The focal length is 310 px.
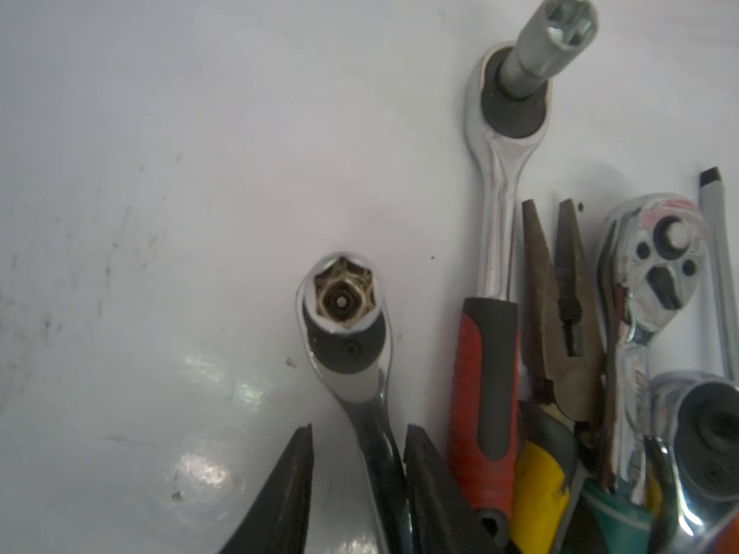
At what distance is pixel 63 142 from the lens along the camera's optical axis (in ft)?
0.316

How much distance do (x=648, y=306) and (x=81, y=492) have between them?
18.2 centimetres

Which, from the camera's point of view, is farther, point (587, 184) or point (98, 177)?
point (587, 184)

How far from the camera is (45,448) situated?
90 millimetres

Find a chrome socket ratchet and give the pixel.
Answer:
(342,326)

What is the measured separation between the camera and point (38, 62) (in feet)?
0.317

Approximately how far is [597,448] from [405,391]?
6.1 cm

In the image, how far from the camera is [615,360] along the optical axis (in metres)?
0.103

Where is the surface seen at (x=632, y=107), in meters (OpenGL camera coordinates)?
(0.107, 0.065, -0.128)

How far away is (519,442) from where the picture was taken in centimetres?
10.6

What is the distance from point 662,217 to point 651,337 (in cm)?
3.6

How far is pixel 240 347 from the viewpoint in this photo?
10.0 cm

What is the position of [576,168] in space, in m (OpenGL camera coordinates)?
(0.081, 0.040, -0.123)

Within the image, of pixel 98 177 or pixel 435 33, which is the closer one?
pixel 98 177

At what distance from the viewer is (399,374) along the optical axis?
108 millimetres

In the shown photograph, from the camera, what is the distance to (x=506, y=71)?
103 mm

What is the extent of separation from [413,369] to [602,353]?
0.208 ft
